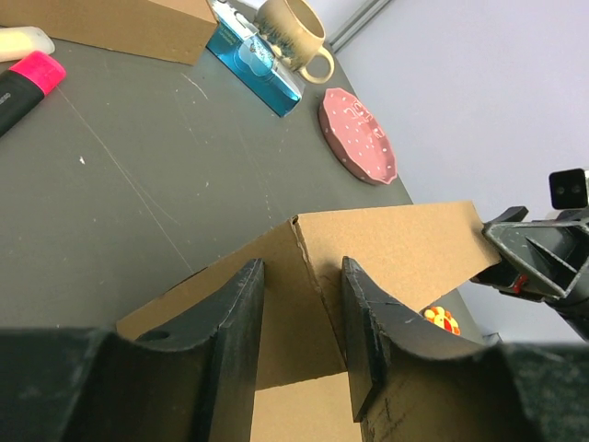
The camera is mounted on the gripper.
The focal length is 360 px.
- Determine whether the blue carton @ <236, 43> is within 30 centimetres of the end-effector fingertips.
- no
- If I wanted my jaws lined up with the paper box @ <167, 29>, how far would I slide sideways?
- left 13.8 centimetres
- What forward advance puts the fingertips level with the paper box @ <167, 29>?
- 30.0 centimetres
